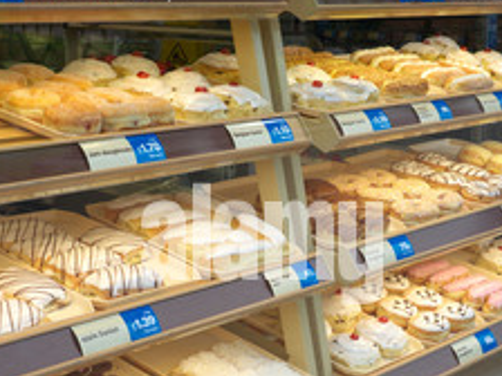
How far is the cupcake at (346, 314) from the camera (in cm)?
332.0
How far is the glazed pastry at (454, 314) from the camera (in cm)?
352.0
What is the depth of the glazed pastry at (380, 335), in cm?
326.8
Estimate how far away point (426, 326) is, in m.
3.395
